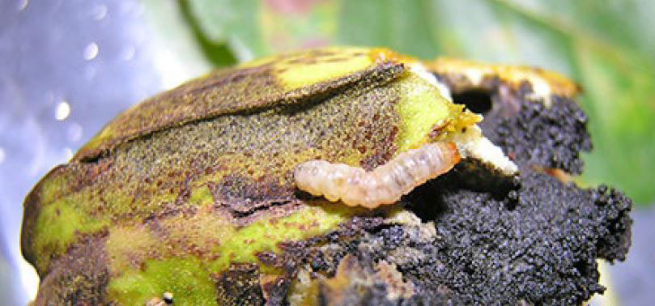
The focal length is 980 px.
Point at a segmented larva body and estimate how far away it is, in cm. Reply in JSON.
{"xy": [376, 178], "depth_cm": 6.7}
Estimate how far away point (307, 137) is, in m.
0.071
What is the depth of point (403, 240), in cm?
6.9
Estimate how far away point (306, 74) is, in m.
0.073
